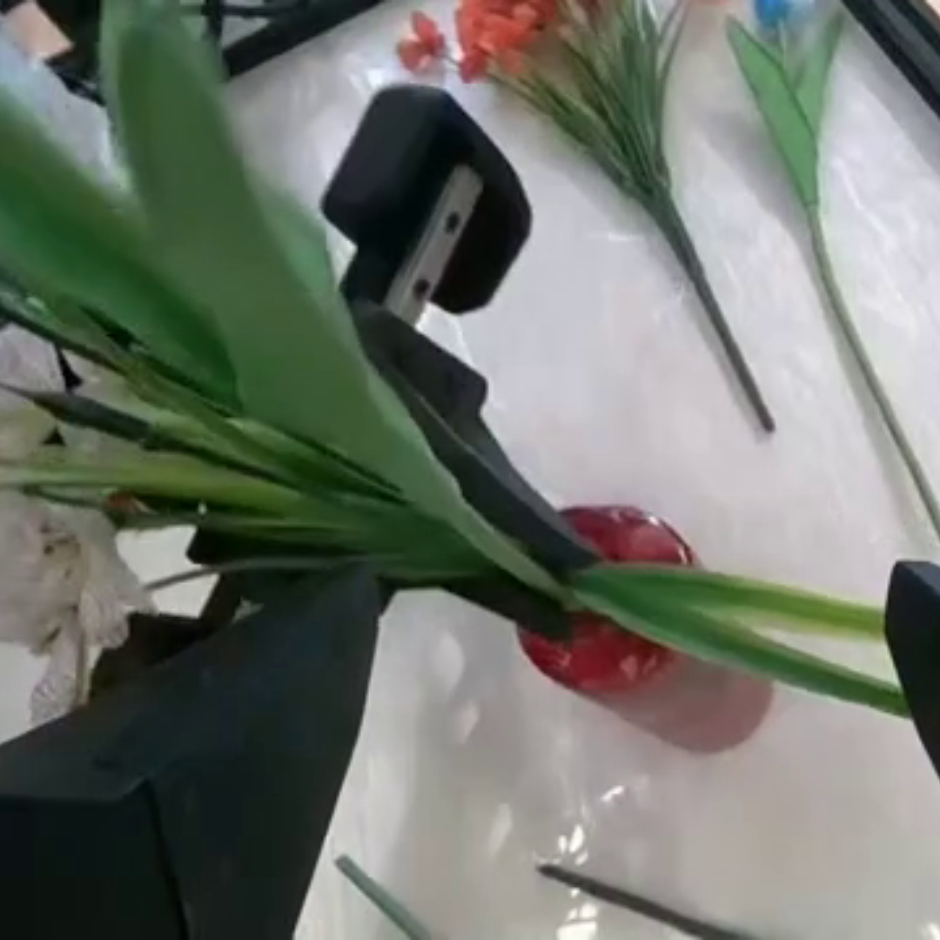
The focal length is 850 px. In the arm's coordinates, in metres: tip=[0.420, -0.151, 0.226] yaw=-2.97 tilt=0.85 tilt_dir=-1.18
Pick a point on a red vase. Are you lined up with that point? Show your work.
Red vase: pixel (594, 656)
Spot straight below the gripper: (751, 786)
Offset right in the image ≈ -0.031 m
Offset up in the image ≈ 0.021 m
Image right, in the arm's axes = (cos(yaw), sin(yaw)) = (cos(-2.97), sin(-2.97)) = (-0.985, -0.171)
Image up, in the arm's axes = (-sin(yaw), cos(yaw)) = (0.171, -0.985)
Move = offset right × image right + offset up × image up = -0.031 × (-0.985, -0.171) + 0.021 × (0.171, -0.985) = (0.034, -0.015) m
Goal = tip + move = (0.420, -0.151) + (0.034, -0.015) = (0.454, -0.166) m
Length of the move = √(0.034² + (-0.015)²) = 0.037 m
Lined up (within 0.02 m)? 0.037 ≥ 0.02, so no
